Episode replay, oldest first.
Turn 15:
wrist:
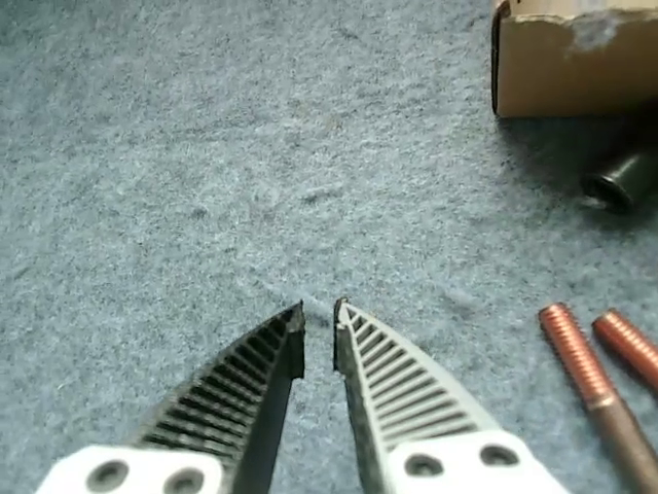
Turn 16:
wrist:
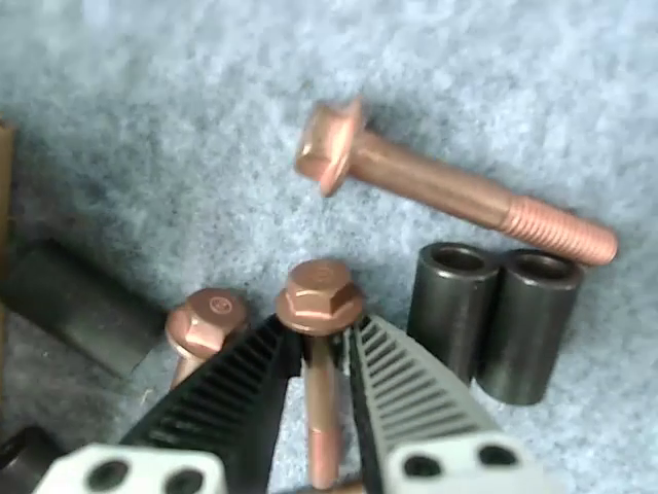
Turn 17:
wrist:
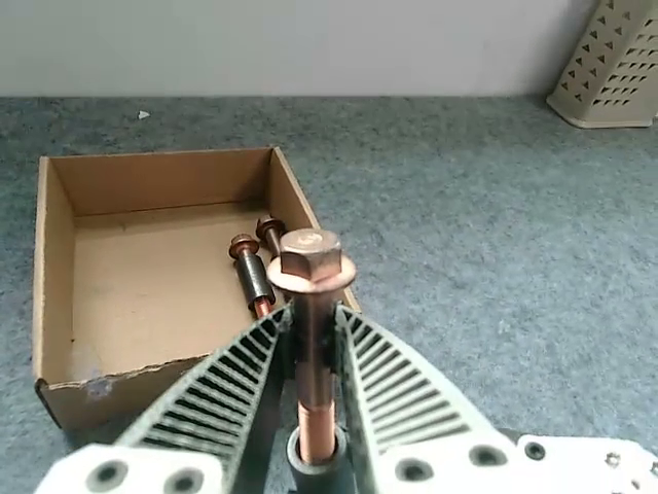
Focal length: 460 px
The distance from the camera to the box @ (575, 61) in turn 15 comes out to 5.3 inches.
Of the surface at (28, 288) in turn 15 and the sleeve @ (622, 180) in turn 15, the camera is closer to the sleeve @ (622, 180) in turn 15.
